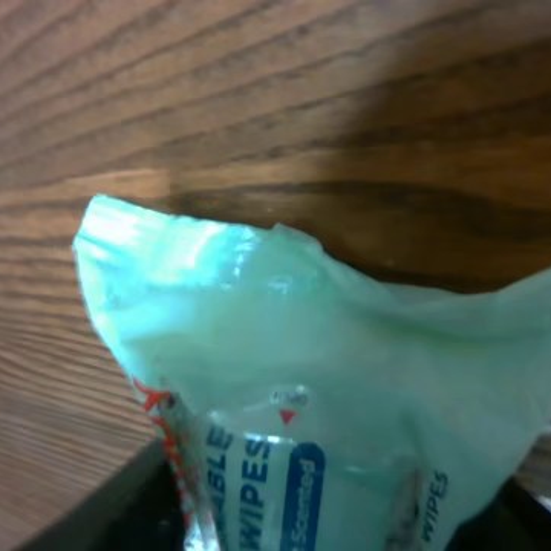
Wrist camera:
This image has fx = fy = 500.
how much do we shift the wrist sideways to center the fingers on the packet
In centimetres, please.
=> Right 0.6 cm.
